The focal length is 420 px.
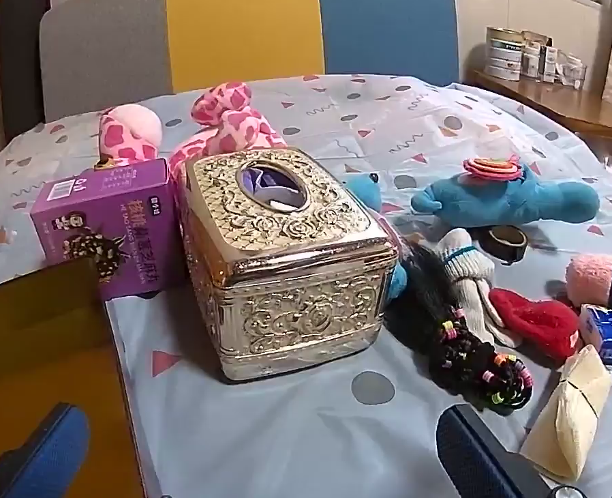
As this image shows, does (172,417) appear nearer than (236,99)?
Yes

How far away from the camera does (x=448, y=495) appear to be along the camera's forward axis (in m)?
0.21

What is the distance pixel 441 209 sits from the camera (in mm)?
420

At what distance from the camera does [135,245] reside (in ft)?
1.07

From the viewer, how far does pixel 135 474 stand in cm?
21.3

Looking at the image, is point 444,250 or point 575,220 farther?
point 575,220

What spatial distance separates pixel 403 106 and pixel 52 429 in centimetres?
73.6

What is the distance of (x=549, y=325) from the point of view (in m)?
0.29

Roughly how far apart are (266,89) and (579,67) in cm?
123.5

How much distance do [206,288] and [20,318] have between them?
0.20 m

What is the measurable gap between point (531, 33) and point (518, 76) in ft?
0.85

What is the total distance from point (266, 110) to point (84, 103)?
546 millimetres

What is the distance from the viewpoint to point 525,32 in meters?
1.23

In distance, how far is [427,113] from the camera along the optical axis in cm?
67.4

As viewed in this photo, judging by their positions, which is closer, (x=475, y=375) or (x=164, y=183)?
(x=475, y=375)

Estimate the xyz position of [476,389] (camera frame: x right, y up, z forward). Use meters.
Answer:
(0.123, -0.096, 0.268)

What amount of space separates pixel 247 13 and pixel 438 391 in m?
0.96

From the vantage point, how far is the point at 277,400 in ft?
0.88

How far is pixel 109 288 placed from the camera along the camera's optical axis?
0.34 m

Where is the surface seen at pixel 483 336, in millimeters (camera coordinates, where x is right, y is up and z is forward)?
(142, -66, 306)

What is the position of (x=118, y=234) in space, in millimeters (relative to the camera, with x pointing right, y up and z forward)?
(-152, 14, 317)

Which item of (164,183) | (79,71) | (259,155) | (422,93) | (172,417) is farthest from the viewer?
(79,71)

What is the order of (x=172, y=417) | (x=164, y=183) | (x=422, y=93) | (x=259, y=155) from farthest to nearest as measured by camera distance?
1. (x=422, y=93)
2. (x=259, y=155)
3. (x=164, y=183)
4. (x=172, y=417)
